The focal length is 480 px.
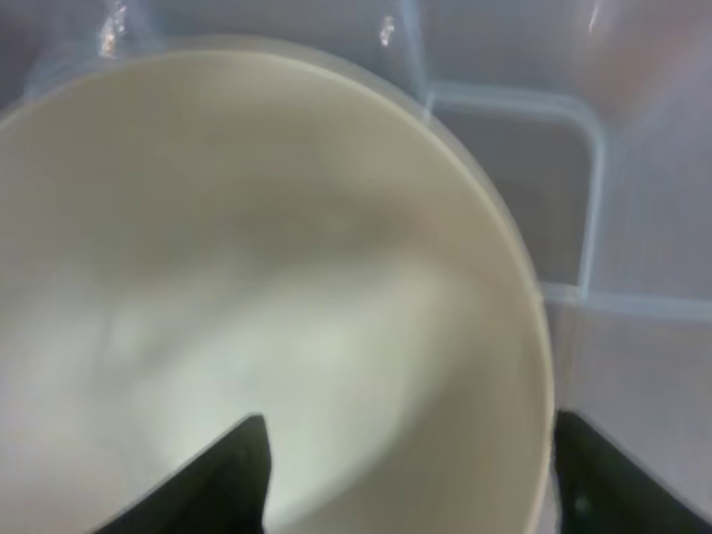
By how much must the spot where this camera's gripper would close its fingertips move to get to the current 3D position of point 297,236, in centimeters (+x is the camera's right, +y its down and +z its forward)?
(-3.0, -4.6, 9.0)

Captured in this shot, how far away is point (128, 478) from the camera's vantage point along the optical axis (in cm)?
18.3

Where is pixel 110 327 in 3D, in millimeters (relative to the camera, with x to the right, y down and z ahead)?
(-93, 23, 192)

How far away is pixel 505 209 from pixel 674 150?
0.232 feet

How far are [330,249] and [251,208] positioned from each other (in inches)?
1.30

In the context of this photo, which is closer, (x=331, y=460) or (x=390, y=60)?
(x=331, y=460)

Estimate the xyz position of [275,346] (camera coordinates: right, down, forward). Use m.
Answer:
(-0.030, 0.030, 0.188)

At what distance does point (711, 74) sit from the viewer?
0.179 meters

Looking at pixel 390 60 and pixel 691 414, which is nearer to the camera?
pixel 691 414

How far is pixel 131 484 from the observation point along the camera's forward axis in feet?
0.597

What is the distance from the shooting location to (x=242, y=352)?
0.622 feet

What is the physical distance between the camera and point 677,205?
175 mm

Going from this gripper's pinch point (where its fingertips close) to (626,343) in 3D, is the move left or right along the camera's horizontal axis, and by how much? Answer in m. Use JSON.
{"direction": "right", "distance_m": 0.094}

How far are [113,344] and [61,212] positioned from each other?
0.052 m

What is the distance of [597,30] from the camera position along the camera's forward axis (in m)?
0.190

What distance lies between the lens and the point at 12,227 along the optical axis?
174mm

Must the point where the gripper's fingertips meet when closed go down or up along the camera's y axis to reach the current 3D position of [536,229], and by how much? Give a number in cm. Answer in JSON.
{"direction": "up", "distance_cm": 4.9}

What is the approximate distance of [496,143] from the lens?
191 mm

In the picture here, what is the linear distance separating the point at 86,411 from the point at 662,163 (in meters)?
0.240

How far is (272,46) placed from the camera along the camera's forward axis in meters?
0.213

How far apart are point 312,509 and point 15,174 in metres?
0.155

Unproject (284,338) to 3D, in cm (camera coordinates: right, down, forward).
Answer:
(-2.7, 2.7, 18.8)

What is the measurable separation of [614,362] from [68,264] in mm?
205

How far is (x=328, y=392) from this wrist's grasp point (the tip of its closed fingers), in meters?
0.091
